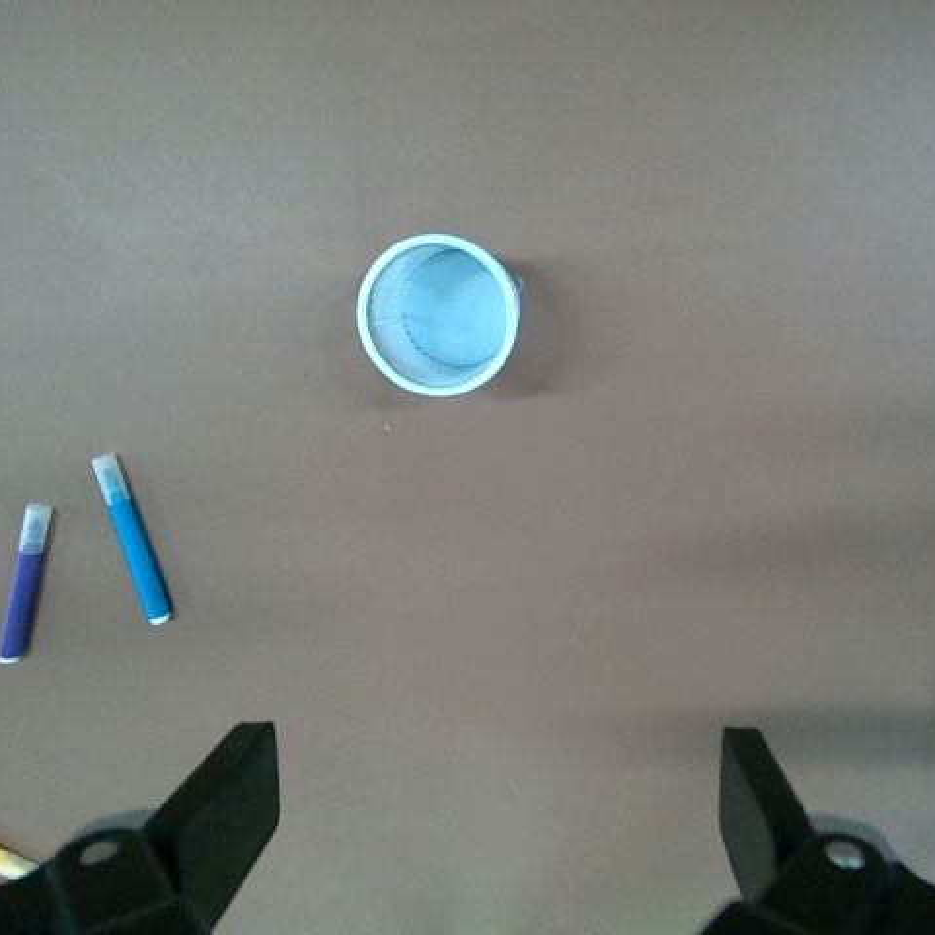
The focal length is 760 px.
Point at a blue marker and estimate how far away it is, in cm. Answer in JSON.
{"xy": [131, 534], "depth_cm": 55.2}
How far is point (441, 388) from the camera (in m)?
0.433
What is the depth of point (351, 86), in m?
0.485
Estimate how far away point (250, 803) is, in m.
0.137
